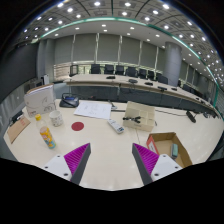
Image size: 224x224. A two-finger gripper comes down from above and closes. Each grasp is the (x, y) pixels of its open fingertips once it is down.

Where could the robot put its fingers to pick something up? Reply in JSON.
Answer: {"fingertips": [[109, 128], [118, 123]]}

